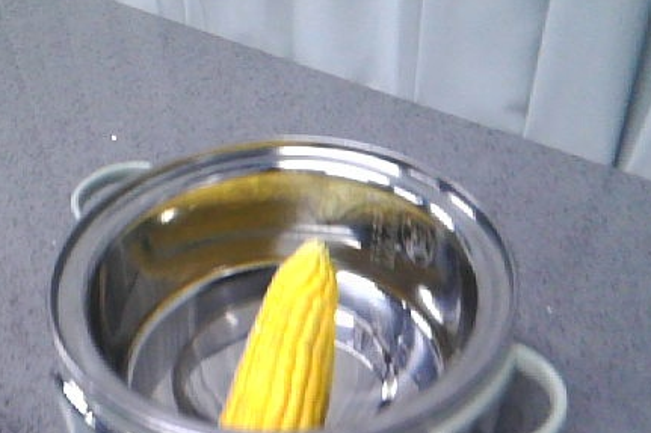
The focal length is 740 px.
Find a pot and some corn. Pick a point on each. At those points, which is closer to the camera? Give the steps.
Pot: pixel (174, 249), depth ~ 46.3 cm
Corn: pixel (284, 373), depth ~ 38.2 cm
Depths: 38.2 < 46.3
Closer: corn
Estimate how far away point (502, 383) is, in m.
0.340
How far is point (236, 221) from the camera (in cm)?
47.6
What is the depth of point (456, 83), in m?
0.705
